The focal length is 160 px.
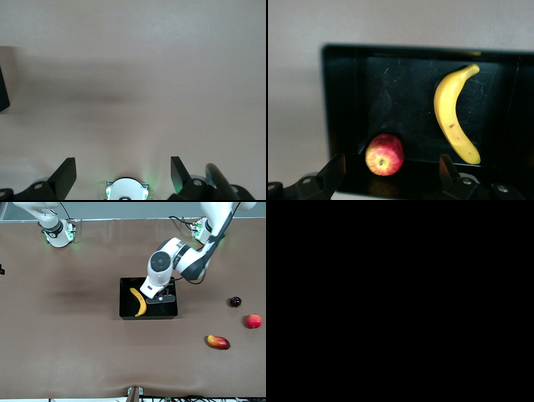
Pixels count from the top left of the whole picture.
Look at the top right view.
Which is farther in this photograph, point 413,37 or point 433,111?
point 433,111

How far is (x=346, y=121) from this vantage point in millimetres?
297

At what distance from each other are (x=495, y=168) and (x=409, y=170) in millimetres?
178

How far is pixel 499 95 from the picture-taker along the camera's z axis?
296mm

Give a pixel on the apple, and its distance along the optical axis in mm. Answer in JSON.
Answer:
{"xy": [384, 155], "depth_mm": 280}

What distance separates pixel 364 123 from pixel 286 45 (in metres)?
0.218

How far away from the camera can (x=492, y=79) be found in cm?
29.1

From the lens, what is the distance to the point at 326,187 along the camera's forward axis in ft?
0.376

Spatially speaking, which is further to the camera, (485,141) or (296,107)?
(296,107)

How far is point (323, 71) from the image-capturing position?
0.225 meters

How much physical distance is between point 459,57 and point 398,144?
0.630ft

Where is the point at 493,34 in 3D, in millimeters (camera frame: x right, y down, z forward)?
(157, -115, 274)

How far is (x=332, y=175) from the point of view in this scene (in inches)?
4.85

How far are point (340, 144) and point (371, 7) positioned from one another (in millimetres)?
246

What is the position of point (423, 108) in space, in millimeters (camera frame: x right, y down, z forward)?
(43, 12, 318)

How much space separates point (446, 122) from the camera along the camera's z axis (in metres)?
0.276

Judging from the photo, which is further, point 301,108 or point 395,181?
point 301,108

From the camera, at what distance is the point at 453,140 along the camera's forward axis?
11.18 inches
